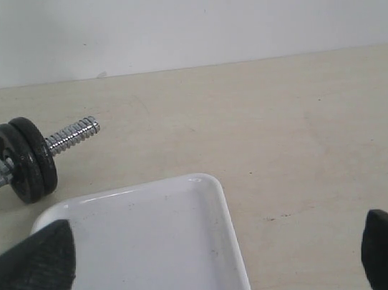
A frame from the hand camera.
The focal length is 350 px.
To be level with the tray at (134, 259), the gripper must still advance 0.16 metres.
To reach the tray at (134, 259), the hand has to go left.
